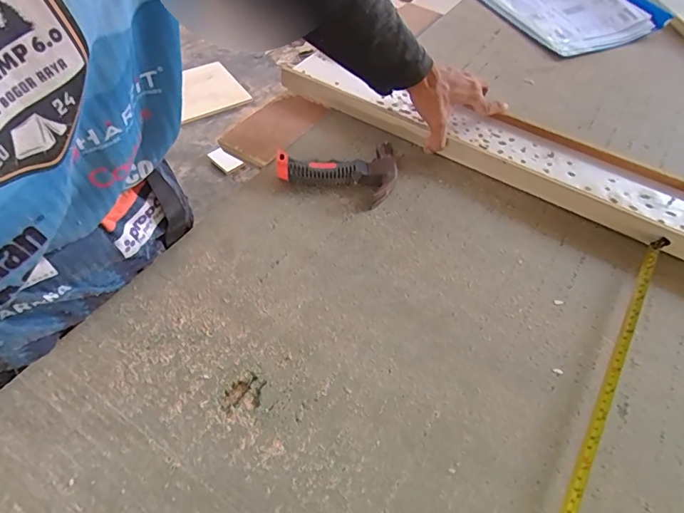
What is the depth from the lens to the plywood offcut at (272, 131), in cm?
66.2
